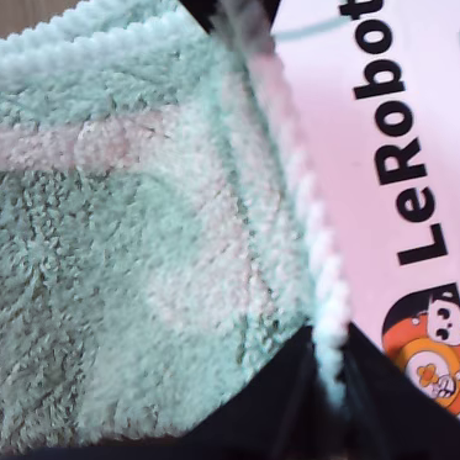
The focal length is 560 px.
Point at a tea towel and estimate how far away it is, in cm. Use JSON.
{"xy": [93, 234], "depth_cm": 18.5}
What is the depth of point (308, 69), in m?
0.221
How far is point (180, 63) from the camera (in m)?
0.185
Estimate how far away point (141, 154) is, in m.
0.187
